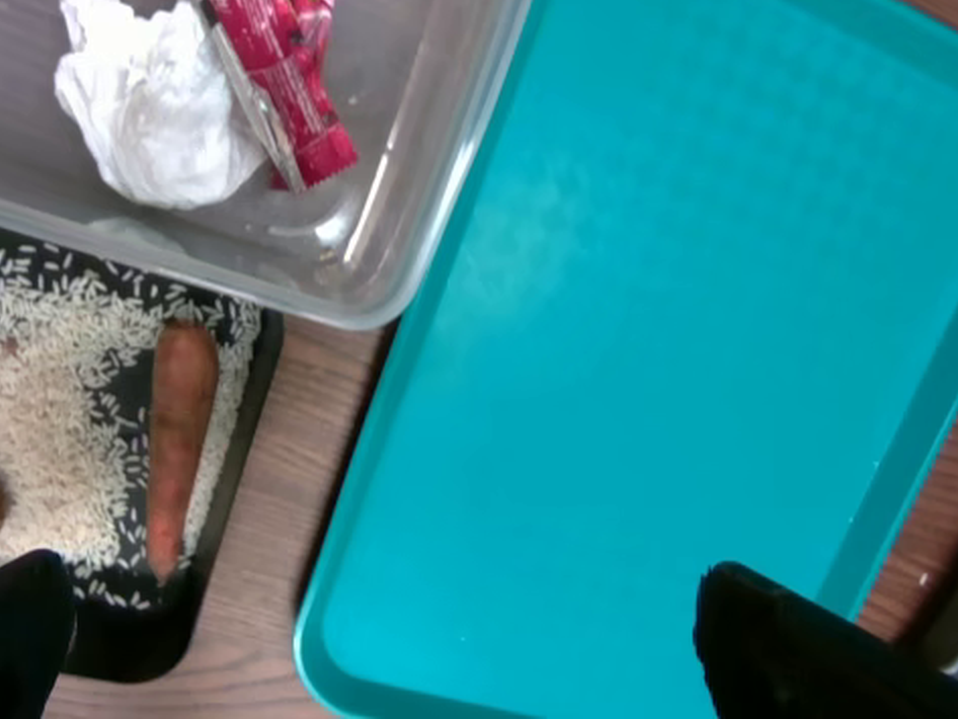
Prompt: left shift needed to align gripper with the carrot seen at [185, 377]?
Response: yes

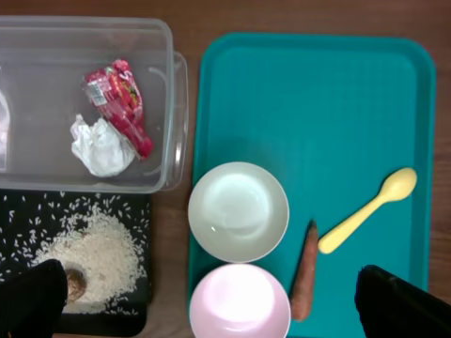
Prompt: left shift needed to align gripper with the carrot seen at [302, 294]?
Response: no

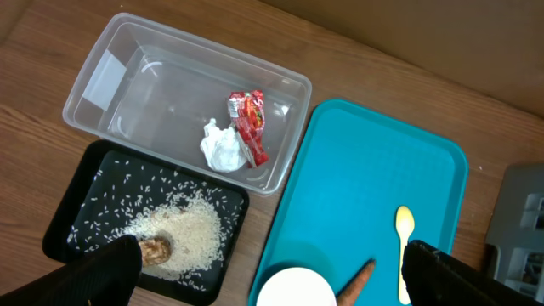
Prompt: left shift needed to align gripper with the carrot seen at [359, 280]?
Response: no

